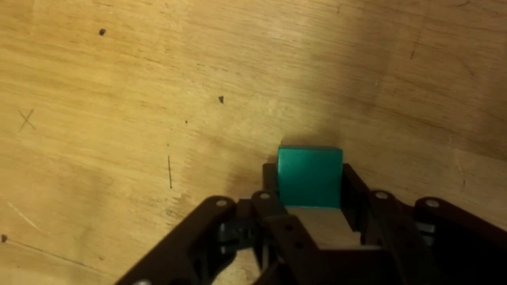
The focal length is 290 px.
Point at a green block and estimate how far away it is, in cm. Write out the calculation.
Pixel: (310, 166)
Edges: (277, 176), (341, 178)
Apparent size = √((341 − 277)² + (178 − 176)²) = 64 px
True size ≈ 3.3 cm
Depth = focal length × true size ÷ apparent size = 290 × 3.3 ÷ 64 = 15.0 cm
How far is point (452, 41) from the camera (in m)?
0.169
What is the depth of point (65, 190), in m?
0.208
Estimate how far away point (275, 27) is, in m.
0.181
